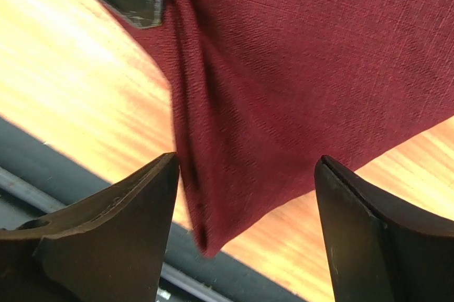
(1) How far ahead of the fingertips, along the gripper's axis, is the cloth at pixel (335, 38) (cm)? No need to be exact.
Solution: 5 cm
(2) left or right of the gripper, the cloth?
Solution: right
